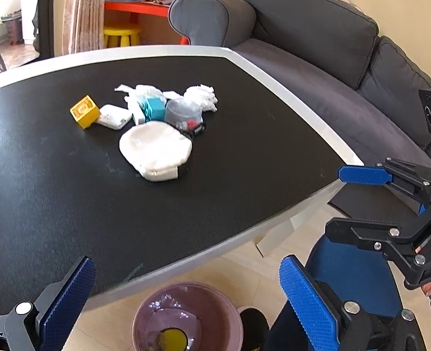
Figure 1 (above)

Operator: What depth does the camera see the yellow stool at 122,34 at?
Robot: 45.6 inches
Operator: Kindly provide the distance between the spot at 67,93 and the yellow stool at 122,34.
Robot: 46.2 inches
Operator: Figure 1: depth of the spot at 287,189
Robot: 11.5 inches
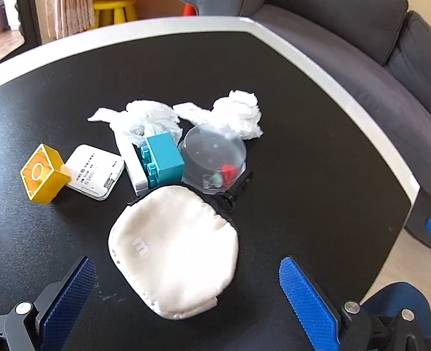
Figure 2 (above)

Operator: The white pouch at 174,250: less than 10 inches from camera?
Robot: Yes
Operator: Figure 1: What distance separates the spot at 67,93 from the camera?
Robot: 12.2 inches
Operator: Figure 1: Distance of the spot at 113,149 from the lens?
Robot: 10.0 inches
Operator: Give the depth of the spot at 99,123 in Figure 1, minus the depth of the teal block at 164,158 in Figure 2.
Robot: 4.8 inches
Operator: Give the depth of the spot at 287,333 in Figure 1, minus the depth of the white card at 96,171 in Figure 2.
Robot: 5.2 inches
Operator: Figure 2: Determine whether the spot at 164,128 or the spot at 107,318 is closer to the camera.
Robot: The spot at 107,318
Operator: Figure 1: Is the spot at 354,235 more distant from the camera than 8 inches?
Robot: No
